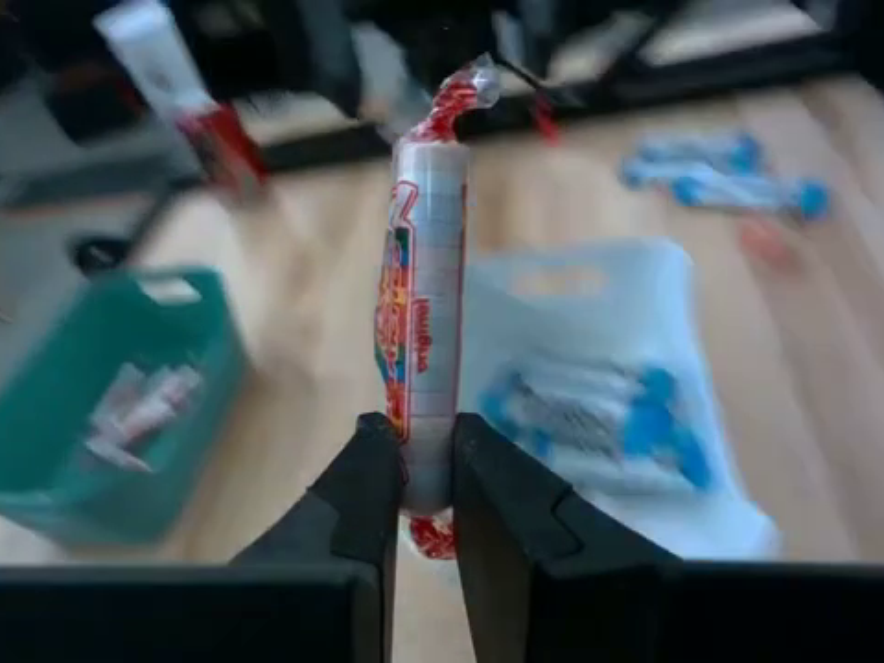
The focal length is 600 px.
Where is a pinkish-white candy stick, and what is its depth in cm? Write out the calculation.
Pixel: (424, 314)
Opposite edges: (378, 299), (460, 307)
Span in pixels = √((460 − 378)² + (307 − 299)²) = 82 px
True span ≈ 1.5 cm
Depth = focal length × true span ÷ span in pixels = 600 × 1.5 ÷ 82 = 11.0 cm
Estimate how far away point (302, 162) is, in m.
0.702
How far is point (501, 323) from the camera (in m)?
0.380
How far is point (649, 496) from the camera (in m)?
0.293
